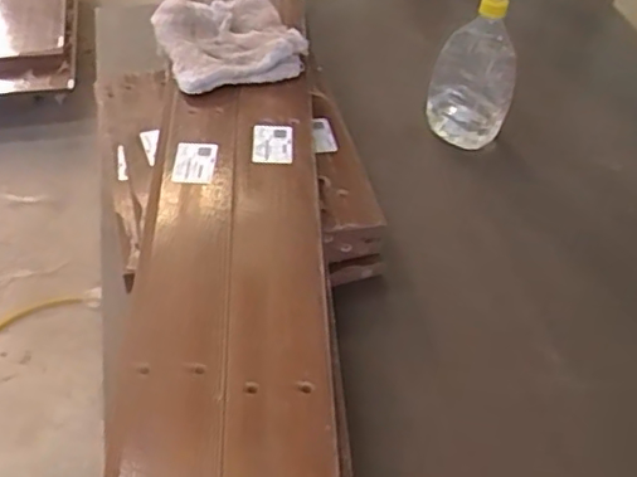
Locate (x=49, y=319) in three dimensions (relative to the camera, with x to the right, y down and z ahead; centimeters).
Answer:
(-54.8, 16.4, 146.5)

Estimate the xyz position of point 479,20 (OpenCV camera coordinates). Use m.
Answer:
(0.189, -0.256, 0.857)

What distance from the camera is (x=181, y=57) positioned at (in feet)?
2.659

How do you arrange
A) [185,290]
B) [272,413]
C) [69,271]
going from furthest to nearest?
[69,271] → [185,290] → [272,413]

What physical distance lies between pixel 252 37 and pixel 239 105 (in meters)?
0.097

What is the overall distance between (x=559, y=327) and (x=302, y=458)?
0.318m

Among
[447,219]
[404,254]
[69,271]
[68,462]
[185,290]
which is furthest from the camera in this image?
[69,271]

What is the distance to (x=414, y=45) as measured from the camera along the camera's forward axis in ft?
3.731

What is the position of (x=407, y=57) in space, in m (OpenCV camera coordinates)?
(0.138, -0.283, 1.133)

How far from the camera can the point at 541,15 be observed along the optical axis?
1.236 metres

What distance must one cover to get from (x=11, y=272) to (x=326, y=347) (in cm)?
115.3

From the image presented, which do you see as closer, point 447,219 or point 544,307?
point 544,307

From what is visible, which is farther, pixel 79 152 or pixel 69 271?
pixel 79 152

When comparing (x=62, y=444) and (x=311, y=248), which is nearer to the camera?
(x=311, y=248)

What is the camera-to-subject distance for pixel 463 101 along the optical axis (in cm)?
92.9

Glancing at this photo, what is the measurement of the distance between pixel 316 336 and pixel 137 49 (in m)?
0.655

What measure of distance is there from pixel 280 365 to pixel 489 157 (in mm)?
525

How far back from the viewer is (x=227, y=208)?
701 millimetres

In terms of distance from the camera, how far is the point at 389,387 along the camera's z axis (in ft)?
2.231

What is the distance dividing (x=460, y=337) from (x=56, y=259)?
110.7cm

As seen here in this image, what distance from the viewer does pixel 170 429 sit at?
538 millimetres

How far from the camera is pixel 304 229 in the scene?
2.226ft

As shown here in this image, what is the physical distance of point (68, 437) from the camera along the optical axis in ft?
4.235
